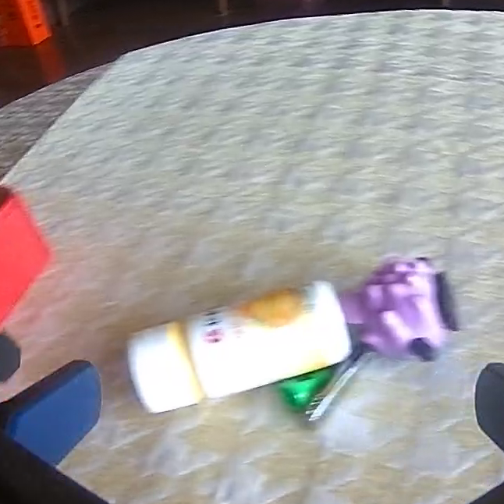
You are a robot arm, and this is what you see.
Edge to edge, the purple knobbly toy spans 0.054 m.
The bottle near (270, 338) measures 0.043 m across.
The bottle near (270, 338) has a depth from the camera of 0.279 m.
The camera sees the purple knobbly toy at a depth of 0.276 m.
